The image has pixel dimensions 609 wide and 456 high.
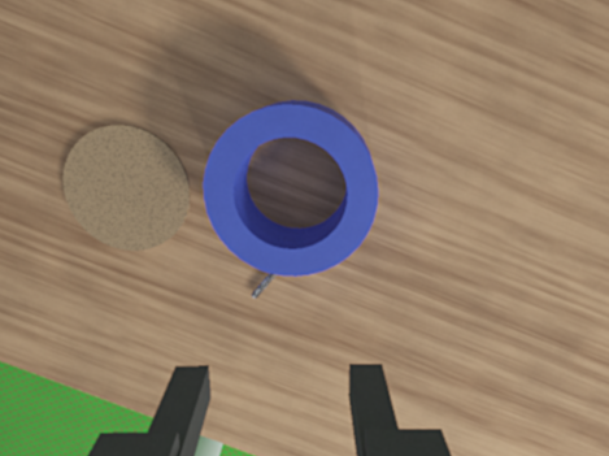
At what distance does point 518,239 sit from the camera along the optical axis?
37.7 centimetres

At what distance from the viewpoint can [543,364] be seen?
407 mm

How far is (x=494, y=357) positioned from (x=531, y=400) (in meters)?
0.053

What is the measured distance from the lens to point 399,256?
1.276 ft

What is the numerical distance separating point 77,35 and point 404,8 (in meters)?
0.229

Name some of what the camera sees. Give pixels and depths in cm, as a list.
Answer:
- bolt [262,285]: 39.8 cm
- coaster [126,187]: 38.6 cm

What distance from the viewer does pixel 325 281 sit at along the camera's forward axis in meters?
0.400

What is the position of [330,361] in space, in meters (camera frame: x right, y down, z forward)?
(0.022, 0.113, 0.422)

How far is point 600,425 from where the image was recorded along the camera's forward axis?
0.420m

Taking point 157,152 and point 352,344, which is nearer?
point 157,152

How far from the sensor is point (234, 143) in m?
0.324

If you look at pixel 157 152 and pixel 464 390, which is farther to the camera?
pixel 464 390

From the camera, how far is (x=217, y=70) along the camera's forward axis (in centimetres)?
35.8

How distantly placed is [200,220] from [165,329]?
0.103 meters

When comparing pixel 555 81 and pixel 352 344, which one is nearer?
pixel 555 81

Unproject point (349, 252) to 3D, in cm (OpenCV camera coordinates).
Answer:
(3.1, 1.7, 34.0)

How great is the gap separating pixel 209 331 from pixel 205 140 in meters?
0.159

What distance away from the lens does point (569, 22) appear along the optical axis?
1.086 ft
